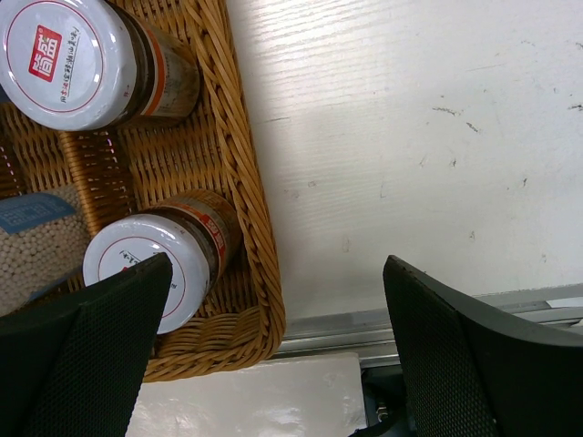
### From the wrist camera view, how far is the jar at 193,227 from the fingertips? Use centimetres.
5.9

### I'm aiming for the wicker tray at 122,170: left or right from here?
left

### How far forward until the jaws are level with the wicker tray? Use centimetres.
10.8

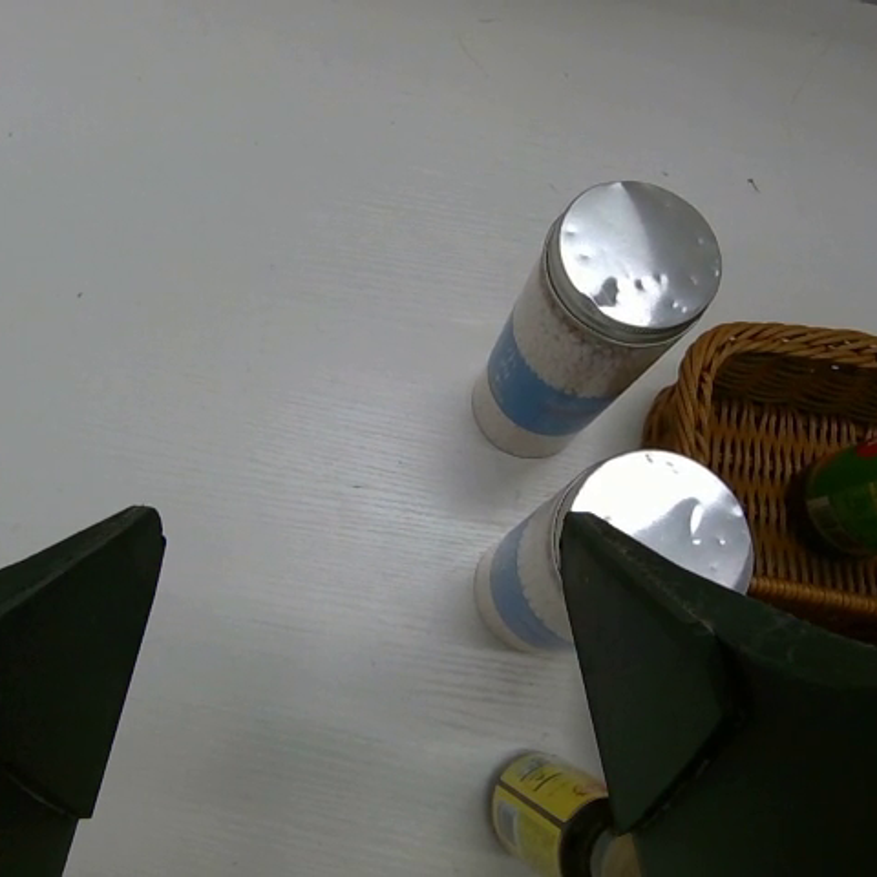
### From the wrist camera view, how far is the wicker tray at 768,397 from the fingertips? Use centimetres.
30.5

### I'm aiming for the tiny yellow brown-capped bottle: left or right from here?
right

